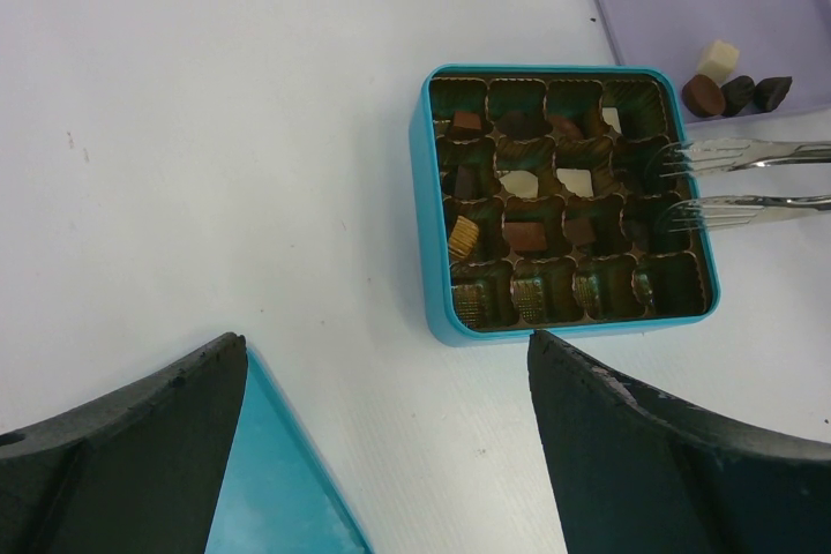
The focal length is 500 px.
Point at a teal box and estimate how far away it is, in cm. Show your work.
Location: (627, 279)
Edges: (417, 208), (696, 186)
Span in the image = √((696 − 417)² + (208 − 186)²) = 280 px
True span ≈ 19.1 cm
Distance = focal length × true span ÷ span in the image = 500 × 19.1 ÷ 280 = 34.1 cm
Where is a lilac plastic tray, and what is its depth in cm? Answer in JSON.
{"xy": [786, 34], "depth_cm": 44.6}
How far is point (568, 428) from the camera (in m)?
0.11
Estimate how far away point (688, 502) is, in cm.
6.8
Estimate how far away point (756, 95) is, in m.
0.41
